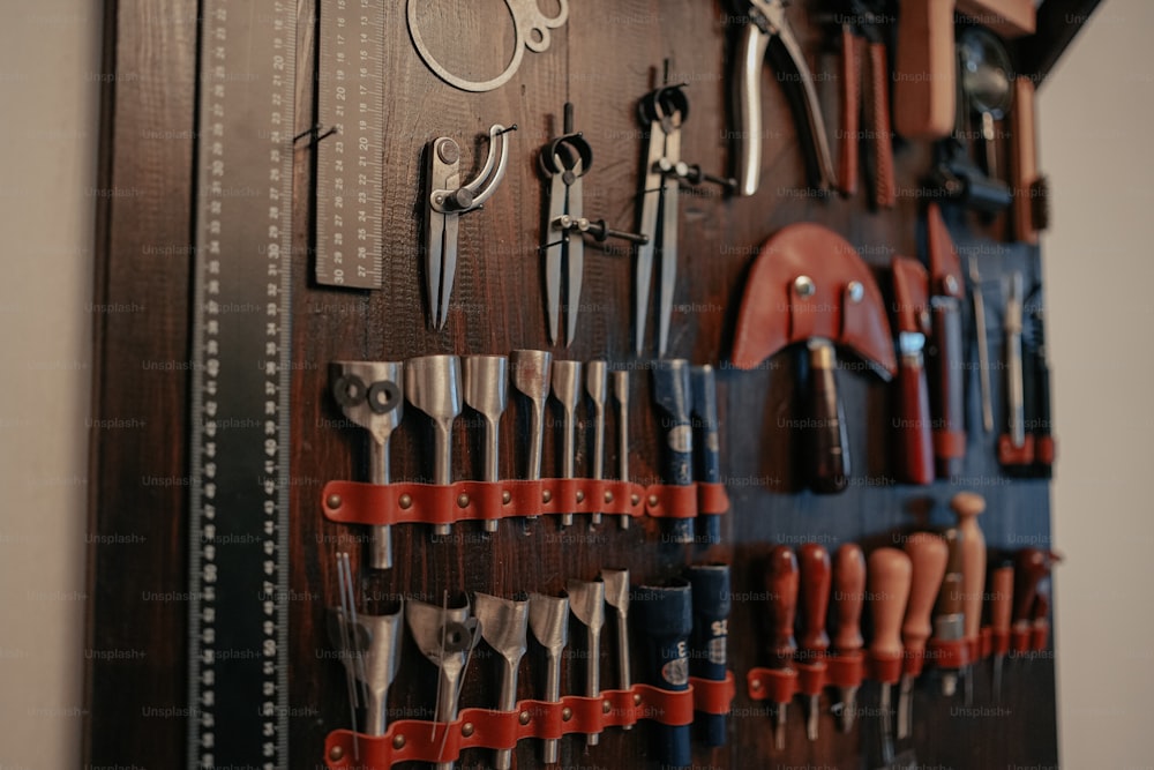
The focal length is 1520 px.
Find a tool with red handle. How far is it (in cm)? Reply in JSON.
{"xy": [946, 346], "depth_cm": 91.6}
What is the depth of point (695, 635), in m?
0.802
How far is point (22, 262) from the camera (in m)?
0.685
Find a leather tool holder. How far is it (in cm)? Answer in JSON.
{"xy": [515, 500], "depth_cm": 74.3}
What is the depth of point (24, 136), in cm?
68.8
